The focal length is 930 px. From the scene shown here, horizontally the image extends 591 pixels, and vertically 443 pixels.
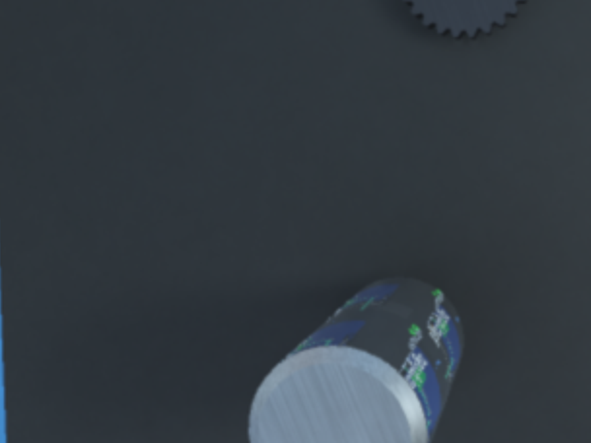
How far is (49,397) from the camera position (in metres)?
0.439

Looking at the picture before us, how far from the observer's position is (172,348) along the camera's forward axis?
1.381 ft

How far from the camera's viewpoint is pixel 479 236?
38.1 cm

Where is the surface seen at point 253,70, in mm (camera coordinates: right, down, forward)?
(-17, -62, 398)

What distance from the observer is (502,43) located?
0.371 metres

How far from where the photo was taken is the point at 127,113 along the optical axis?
1.361ft

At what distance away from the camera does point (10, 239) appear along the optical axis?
435 mm

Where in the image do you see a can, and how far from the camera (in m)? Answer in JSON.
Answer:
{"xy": [358, 401], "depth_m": 0.262}

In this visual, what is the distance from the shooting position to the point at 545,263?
375 millimetres

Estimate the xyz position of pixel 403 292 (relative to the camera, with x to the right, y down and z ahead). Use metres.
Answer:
(0.041, 0.027, 0.354)

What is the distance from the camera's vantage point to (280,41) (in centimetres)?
39.4
